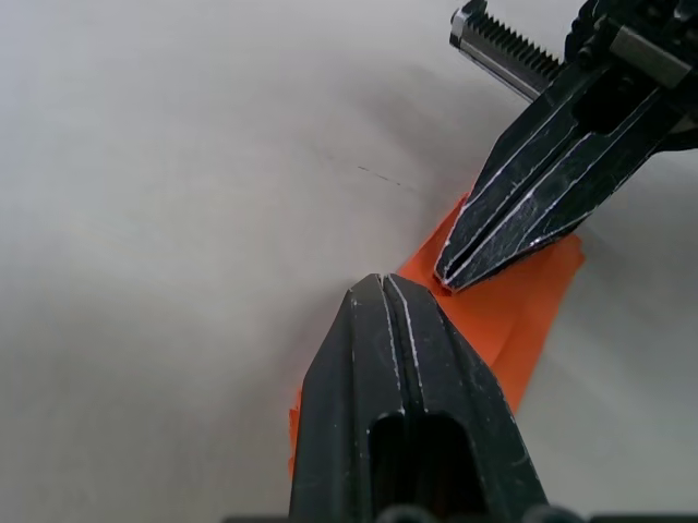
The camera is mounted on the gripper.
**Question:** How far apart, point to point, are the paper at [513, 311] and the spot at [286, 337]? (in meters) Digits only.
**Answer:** 0.058

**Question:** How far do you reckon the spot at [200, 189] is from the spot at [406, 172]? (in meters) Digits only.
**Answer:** 0.060

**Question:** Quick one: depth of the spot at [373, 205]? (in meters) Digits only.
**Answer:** 0.122

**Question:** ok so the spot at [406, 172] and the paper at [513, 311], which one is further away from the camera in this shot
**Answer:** spot at [406, 172]

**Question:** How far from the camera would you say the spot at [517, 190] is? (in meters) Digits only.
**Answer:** 0.100

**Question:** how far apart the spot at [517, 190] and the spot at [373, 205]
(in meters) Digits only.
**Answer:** 0.039

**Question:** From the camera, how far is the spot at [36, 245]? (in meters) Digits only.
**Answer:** 0.095

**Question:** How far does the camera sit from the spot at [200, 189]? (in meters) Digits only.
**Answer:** 0.112

